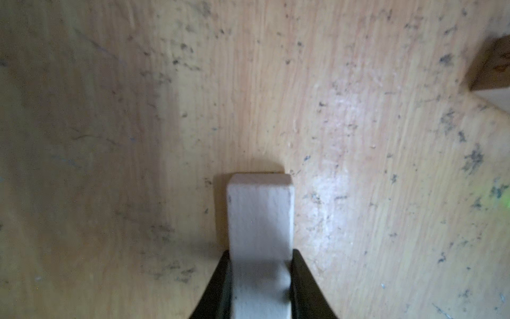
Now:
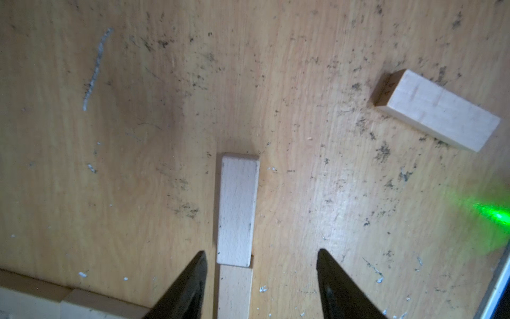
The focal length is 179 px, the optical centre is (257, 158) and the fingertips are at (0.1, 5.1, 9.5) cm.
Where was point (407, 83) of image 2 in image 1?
out of view
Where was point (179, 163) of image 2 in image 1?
[156, 201]
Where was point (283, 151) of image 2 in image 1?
[329, 169]
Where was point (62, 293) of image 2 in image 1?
out of view
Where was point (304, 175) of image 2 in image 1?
[360, 201]
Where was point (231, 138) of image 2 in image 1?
[245, 153]
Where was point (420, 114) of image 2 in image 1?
out of view
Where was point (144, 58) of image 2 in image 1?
[72, 11]
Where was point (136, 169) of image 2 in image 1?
[78, 216]
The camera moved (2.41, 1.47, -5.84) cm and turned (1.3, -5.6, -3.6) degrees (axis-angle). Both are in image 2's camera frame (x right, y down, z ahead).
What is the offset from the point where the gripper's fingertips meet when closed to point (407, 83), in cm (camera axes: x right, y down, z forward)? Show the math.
Same point in image 1: out of view, so can't triangulate
Estimated depth ≈ 11.8 cm
Right of the camera ≈ 9.9 cm
Down from the camera ≈ -4.6 cm
Offset = (right, down, depth) - fingertips = (9.9, -4.6, 11.8) - (0.1, 5.1, 9.5) = (9.8, -9.7, 2.3) cm
Between the fingers? no
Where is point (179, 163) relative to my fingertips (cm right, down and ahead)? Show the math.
Same point in image 1: (156, 201)
Lens distortion: small
Corrected for the turn = (156, 201) rotated by (-1.3, 5.6, 3.6) degrees = (175, 197)
Shift in y = 197 - 163 = 34 px
Pixels from centre = 197 - 158 = 39 px
Depth = (focal length × move down - pixels from centre × move ahead) / shift = (179 × 1.47 - 39 × (-5.84)) / 34 = (263.13 - (-227.76)) / 34 = 490.89 / 34 = 14.4 cm
Right of the camera = (x - centre x) × depth / focal length = (179 - 257) × 14.4 / 179 = -6.3 cm
Down from the camera = (y - centre y) × depth / focal length = (163 - 158) × 14.4 / 179 = 0.4 cm
Offset = (right, down, depth) - fingertips = (-6.3, 0.4, 14.4) - (0.1, 5.1, 9.5) = (-6.4, -4.7, 4.9) cm
Between the fingers? no
